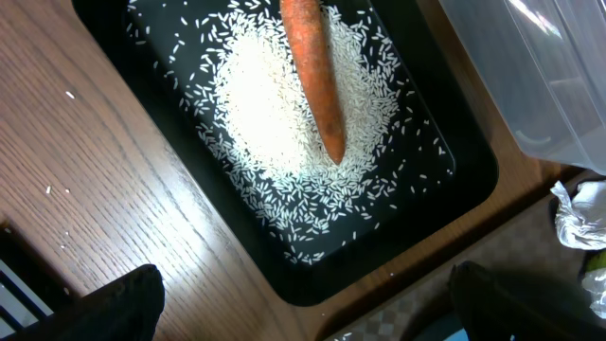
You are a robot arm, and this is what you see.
the black tray at (306, 284) distance (gripper tips): 17 cm.
Aim at the carrot at (301, 15) image vertical direction: Up.
fingertip plane to the carrot at (301, 15): 16 cm.
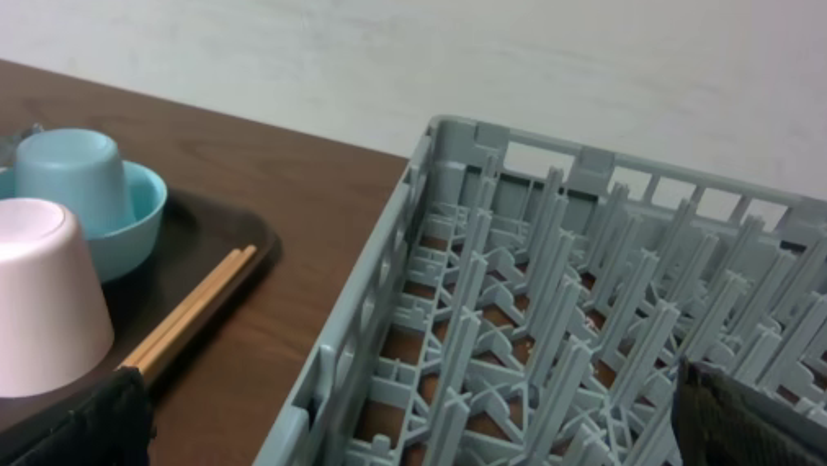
the light blue bowl at (120, 247) distance (gripper tips): 30 cm.
